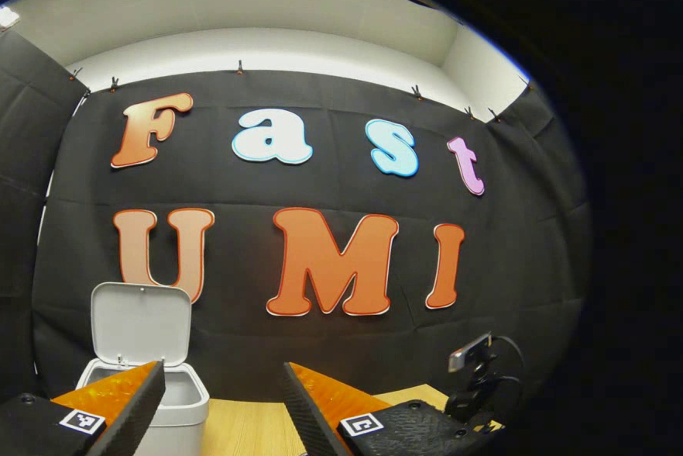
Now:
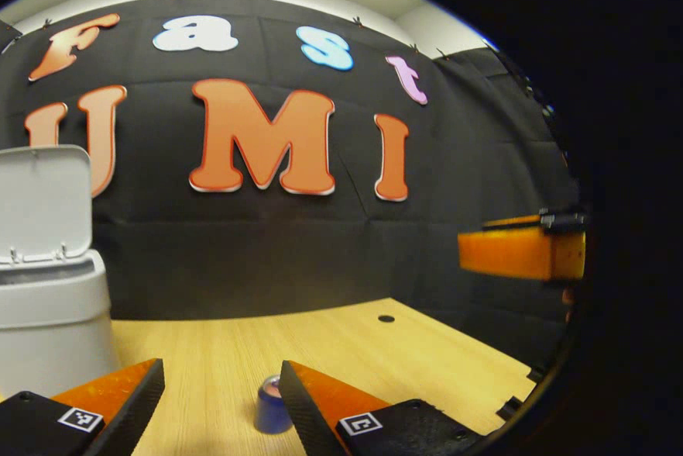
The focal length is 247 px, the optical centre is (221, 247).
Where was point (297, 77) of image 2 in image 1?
[367, 196]
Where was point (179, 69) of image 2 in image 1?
[259, 188]
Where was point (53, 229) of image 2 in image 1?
[155, 347]
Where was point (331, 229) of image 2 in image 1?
[382, 340]
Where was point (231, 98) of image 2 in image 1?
[308, 229]
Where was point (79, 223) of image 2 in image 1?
[177, 345]
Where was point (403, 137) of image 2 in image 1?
[459, 243]
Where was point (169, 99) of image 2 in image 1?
[252, 224]
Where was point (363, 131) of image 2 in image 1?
[422, 247]
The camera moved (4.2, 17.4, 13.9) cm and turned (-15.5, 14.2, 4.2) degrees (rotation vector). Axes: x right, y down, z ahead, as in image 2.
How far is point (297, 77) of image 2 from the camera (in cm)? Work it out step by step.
Same point in image 1: (367, 196)
Lens distortion: too large to triangulate
Estimated depth ≈ 52.8 cm
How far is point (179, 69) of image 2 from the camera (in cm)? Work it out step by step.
Same point in image 1: (259, 188)
Lens distortion: too large to triangulate
Estimated depth ≈ 50.3 cm
